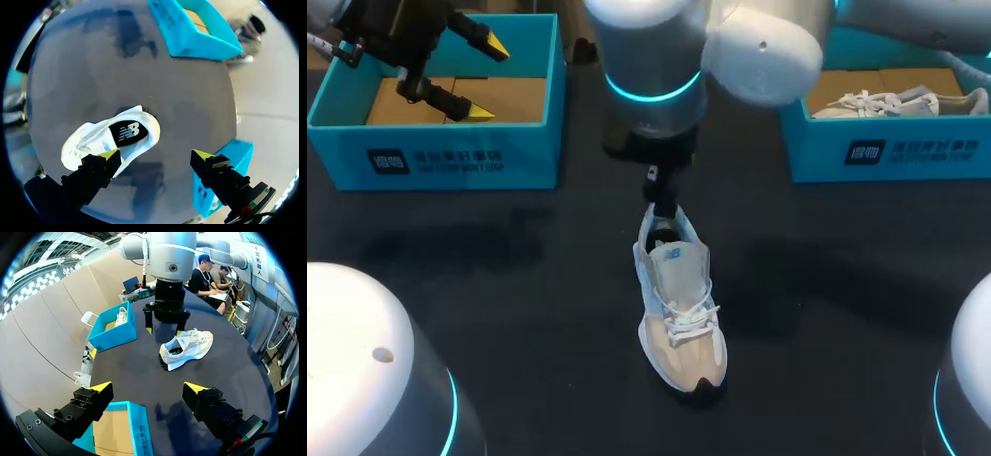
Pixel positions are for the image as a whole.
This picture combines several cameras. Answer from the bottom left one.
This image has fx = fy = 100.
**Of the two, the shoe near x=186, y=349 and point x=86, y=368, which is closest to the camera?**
shoe near x=186, y=349

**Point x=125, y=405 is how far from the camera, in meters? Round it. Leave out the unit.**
0.27

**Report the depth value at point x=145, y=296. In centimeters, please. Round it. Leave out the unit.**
181

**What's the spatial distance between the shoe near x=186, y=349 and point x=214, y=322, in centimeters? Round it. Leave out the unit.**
37

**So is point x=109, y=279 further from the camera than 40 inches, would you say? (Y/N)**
Y

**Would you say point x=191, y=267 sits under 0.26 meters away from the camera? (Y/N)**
Y

